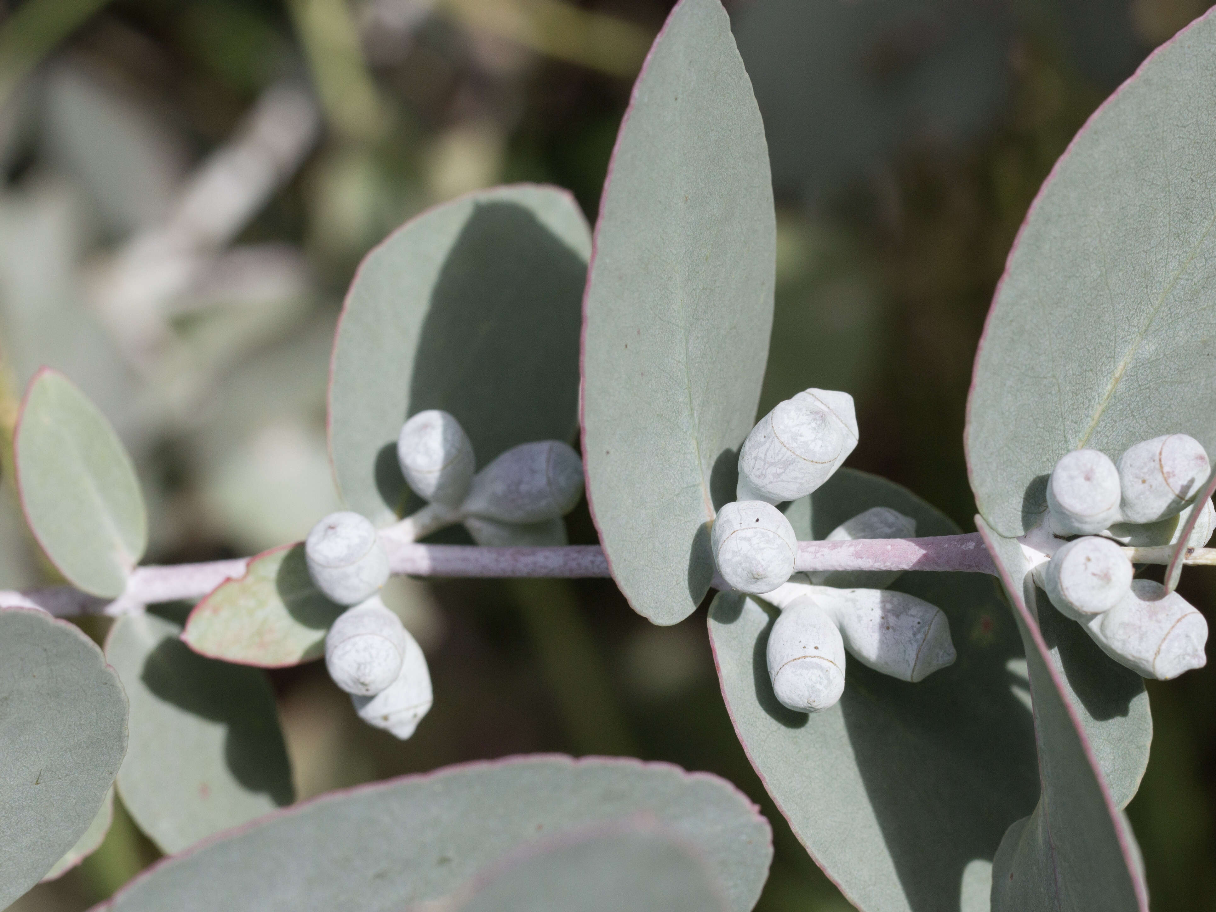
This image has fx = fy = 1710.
<question>From the camera's point of view, is the unopened gum nut located at (796, 447) more than 6 centimetres away?</question>
<answer>yes</answer>
<question>Tell me whether the spot at (65, 807) is closer to the camera than the spot at (527, 380).</question>
<answer>yes</answer>
<question>What's the camera depth reading for the cluster of flower buds located at (1121, 525)?</question>
<answer>approximately 11.4 centimetres</answer>
<question>The unopened gum nut located at (796, 447) and the cluster of flower buds located at (1121, 525): distance?</question>
<answer>approximately 2.3 centimetres</answer>
<question>What depth does the camera see the spot at (638, 517) at?</question>
<answer>approximately 11.0 centimetres</answer>
<question>Quick sanity check: the spot at (1172, 77) more than 8.7 centimetres out from the camera?</question>
<answer>yes</answer>
